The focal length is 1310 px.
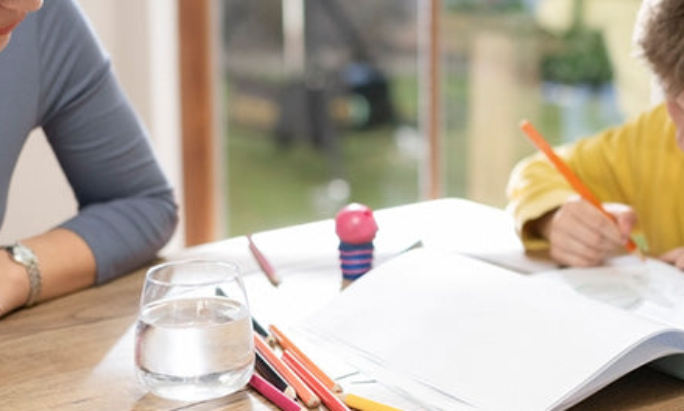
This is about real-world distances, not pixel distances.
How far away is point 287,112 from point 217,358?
210 cm

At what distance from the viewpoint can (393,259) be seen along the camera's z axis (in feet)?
4.33

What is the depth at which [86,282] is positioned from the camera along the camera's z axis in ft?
4.50

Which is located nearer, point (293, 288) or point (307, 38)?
point (293, 288)

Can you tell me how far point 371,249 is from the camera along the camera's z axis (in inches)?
53.7

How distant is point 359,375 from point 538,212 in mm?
461

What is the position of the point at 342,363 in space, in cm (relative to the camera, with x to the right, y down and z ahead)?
(0, 13, 111)

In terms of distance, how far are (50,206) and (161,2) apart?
0.46 metres

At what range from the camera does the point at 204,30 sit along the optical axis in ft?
8.97

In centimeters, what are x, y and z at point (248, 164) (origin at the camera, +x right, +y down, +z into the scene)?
(-22, -10, 308)

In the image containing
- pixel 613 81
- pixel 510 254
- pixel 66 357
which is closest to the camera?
pixel 66 357

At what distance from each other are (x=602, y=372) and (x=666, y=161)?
0.63 m

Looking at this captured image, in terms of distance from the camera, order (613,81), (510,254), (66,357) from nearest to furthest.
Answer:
(66,357) < (510,254) < (613,81)

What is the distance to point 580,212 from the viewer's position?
55.8 inches

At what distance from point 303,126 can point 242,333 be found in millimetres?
2108

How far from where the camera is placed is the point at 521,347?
42.2 inches

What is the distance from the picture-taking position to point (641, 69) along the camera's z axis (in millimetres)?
2580

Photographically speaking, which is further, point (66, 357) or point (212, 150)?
point (212, 150)

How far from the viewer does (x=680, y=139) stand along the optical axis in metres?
1.42

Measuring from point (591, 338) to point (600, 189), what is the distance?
0.60 m

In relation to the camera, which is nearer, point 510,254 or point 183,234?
point 510,254

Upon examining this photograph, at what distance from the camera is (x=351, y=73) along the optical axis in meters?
3.09

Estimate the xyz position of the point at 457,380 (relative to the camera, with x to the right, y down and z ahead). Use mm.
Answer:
(92, 139, 1044)
